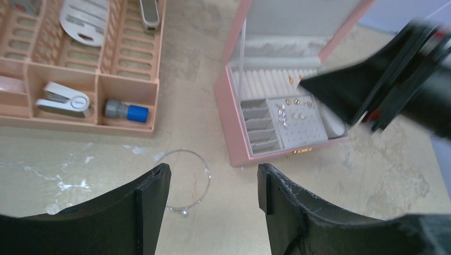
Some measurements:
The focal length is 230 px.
[request] Is the pink jewelry box near <289, 32> sitting left or right of the stapler near <66, 102> in the photo?
[reply] Right.
[request] Which way in the image, up or down, should the robot move the pink jewelry box near <289, 32> to put it at the stapler near <66, 102>?
[reply] Down.
